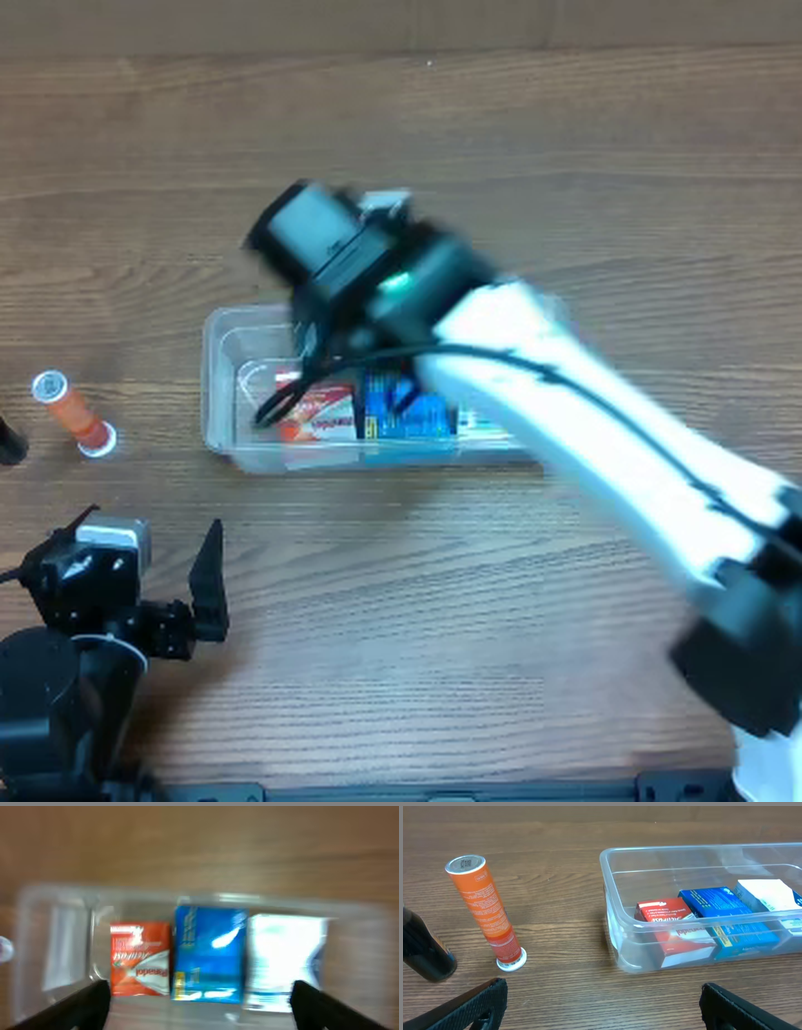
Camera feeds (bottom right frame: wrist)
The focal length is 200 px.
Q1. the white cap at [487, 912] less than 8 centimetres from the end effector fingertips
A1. No

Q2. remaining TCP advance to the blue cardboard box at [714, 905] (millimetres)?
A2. 192 millimetres

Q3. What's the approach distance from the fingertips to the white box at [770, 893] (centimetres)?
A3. 20.8 centimetres

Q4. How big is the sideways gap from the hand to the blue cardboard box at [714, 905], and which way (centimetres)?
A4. 15.6 centimetres right

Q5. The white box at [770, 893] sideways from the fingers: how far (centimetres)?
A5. 24.4 centimetres right

